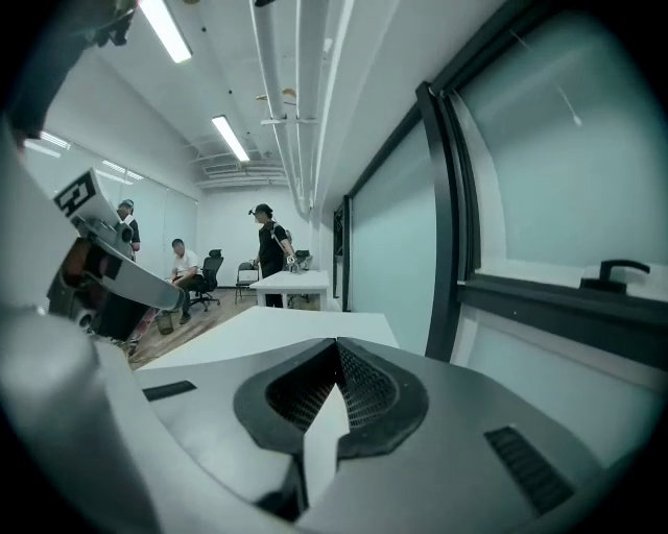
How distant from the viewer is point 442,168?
1.462 ft

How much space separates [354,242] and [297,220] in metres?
2.181

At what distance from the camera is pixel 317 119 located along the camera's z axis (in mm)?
911

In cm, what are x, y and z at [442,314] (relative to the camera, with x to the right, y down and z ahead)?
(37.6, 18.3, 48.7)

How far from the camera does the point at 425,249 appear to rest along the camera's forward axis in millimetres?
707

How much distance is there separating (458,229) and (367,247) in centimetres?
104.3

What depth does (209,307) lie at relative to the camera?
2.366m

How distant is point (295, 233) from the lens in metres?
3.635

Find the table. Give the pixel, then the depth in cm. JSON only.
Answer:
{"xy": [277, 323], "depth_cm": 52.7}

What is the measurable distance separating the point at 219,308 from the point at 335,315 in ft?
9.030

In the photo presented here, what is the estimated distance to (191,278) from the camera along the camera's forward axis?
1.969 meters

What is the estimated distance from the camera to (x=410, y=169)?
76.3cm

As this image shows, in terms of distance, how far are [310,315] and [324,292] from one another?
536 mm

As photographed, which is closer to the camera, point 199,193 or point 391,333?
point 391,333

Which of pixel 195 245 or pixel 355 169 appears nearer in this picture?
pixel 355 169

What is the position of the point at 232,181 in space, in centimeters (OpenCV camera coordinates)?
(-247.6, -193.3, 310.4)

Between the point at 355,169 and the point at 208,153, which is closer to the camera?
the point at 355,169

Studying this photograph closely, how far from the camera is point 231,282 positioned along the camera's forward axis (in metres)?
3.488
